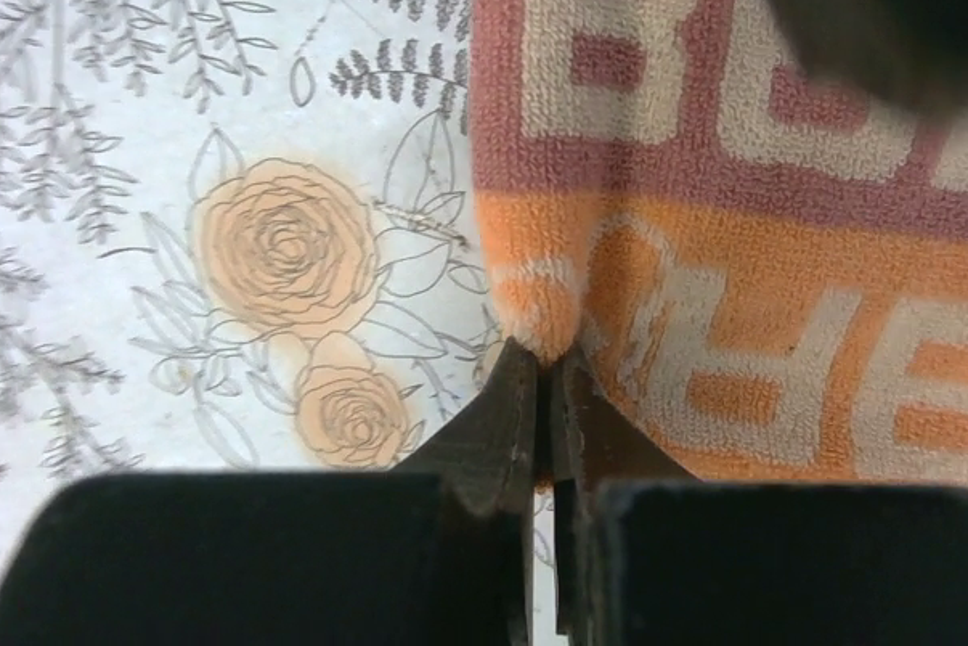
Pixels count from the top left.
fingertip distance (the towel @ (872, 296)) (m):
0.07
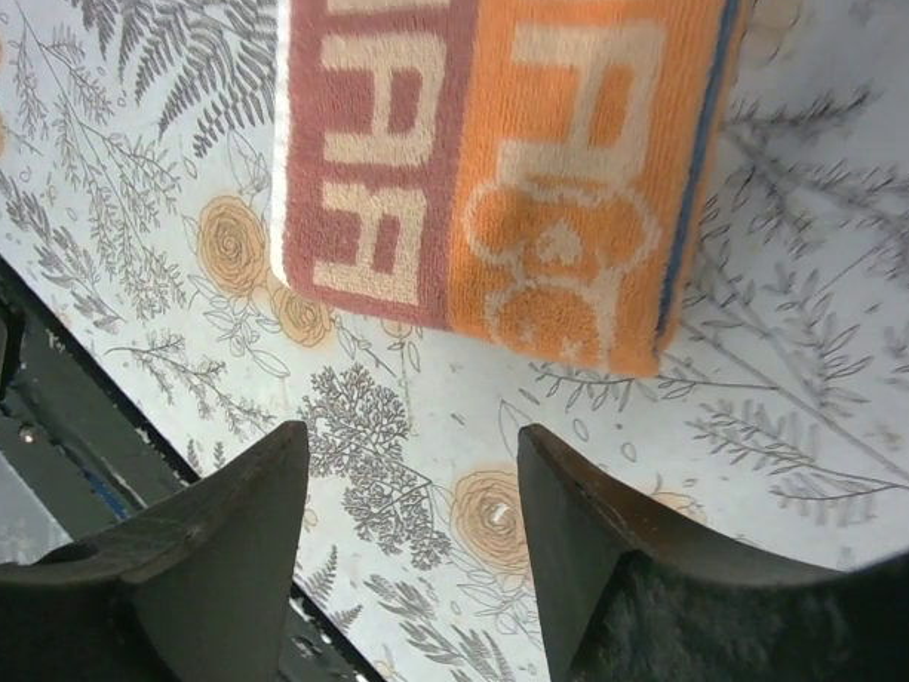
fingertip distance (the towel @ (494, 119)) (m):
0.09
